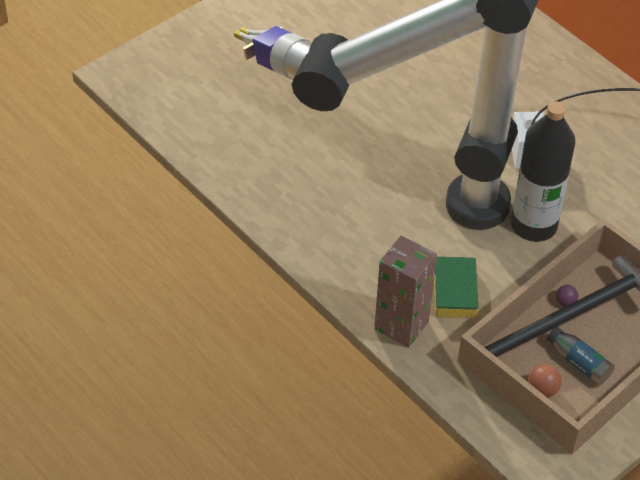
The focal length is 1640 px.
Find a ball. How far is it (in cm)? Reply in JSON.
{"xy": [545, 379], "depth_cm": 276.4}
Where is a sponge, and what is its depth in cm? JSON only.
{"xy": [456, 287], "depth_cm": 291.3}
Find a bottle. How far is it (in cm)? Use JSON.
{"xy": [581, 356], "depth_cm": 281.0}
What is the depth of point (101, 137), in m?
4.437
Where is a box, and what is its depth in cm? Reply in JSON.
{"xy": [404, 291], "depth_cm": 275.8}
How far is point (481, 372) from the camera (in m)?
2.811
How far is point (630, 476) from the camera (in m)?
3.802
